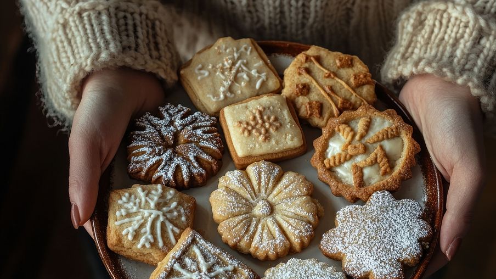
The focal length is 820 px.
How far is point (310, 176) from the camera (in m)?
0.644
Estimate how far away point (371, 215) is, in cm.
60.8
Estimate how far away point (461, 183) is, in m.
0.614
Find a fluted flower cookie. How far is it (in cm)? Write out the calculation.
Location: (265, 210)
Opposite edges: (209, 197), (317, 223)
Span in pixels = √((317 − 209)² + (223 − 197)²) = 111 px
Actual span ≈ 8.3 cm
Depth = focal length × actual span ÷ span in pixels = 820 × 8.3 ÷ 111 = 61.3 cm
